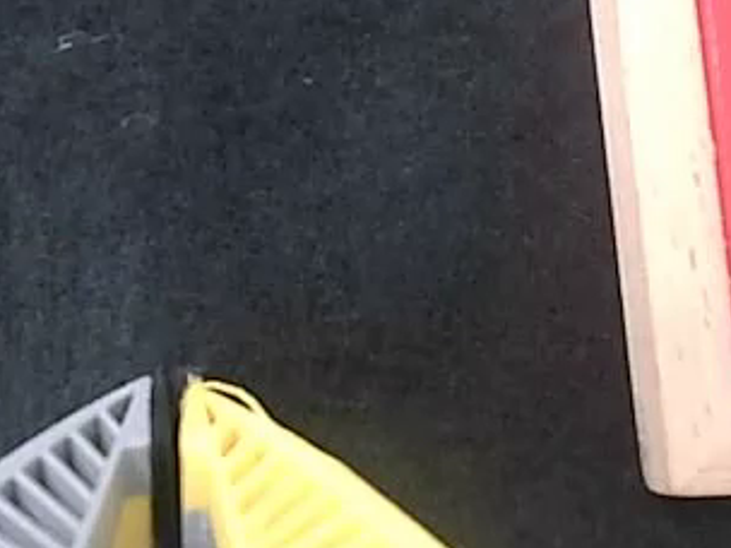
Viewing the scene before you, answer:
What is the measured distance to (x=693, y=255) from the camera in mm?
140

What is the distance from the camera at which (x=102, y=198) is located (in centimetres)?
13.4

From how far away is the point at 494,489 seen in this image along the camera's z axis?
13.7 centimetres

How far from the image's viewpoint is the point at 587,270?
14.0cm

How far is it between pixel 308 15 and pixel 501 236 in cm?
3.7

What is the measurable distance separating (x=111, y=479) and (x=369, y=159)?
2.07 inches

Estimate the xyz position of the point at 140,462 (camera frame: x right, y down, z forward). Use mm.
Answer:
(-24, 20, 115)

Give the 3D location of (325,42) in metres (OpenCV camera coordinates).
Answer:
(-0.005, -0.029, 0.138)

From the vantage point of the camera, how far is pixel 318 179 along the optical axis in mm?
137

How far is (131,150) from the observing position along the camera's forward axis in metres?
0.14

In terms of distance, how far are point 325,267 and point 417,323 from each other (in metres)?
0.01

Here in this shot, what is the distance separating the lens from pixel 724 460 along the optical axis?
0.14m

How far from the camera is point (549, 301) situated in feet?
0.46

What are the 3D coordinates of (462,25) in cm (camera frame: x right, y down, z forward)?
(1.2, -3.2, 14.0)

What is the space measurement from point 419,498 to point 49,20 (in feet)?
0.25

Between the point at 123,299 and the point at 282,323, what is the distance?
0.066 ft

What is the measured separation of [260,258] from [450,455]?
3.3cm

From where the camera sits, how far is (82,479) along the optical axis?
0.11 m
